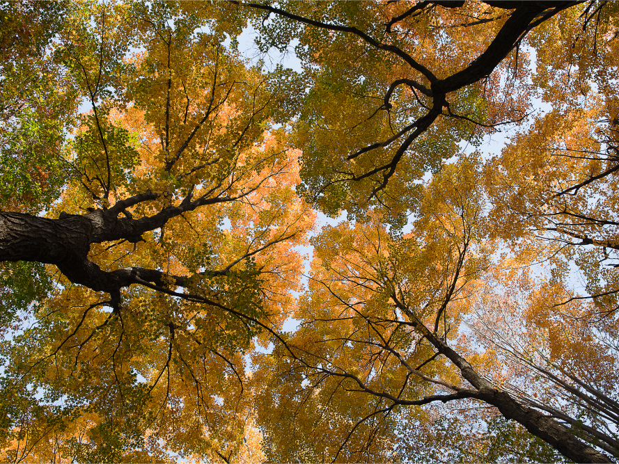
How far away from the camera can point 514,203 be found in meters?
7.48

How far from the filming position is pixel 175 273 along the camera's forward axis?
8.45 meters

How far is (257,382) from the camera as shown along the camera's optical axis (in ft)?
29.8

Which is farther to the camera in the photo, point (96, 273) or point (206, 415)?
point (206, 415)

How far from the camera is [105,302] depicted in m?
4.68

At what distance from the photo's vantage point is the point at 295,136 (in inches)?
305

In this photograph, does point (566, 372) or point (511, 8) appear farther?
point (566, 372)

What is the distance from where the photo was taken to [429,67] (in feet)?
26.4

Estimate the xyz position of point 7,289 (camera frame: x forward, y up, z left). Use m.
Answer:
(6.18, -1.10, 5.82)

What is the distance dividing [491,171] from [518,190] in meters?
1.10

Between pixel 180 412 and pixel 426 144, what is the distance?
837 centimetres

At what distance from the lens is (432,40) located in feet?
26.6

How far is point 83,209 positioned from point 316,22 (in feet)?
18.9

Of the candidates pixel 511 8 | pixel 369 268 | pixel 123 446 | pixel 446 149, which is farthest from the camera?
pixel 369 268

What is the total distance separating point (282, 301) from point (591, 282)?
758 centimetres

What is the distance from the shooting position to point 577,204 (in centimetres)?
678

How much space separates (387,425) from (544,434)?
149 inches

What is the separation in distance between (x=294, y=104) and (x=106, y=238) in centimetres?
432

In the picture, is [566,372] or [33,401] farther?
[566,372]

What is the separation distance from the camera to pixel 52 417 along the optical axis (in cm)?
518

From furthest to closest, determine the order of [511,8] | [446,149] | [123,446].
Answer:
[446,149] > [123,446] > [511,8]

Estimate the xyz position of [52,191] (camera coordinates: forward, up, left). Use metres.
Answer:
(5.61, 0.71, 4.49)

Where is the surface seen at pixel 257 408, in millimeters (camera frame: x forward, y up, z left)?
(8515, -4685, 1385)
